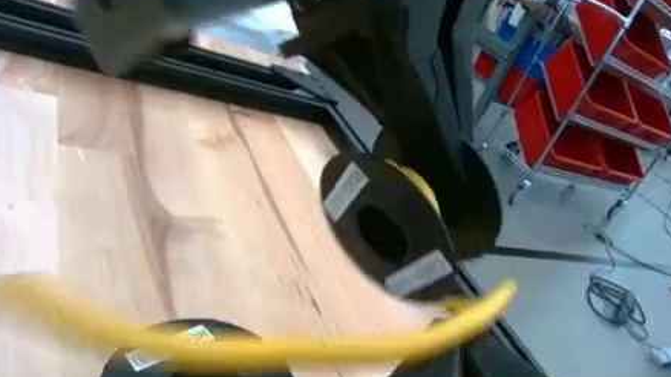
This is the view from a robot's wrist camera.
- How long is the small black round spool seen at (383, 218), as best you can tell?
A) 2.5 in
B) 1.4 in
- A
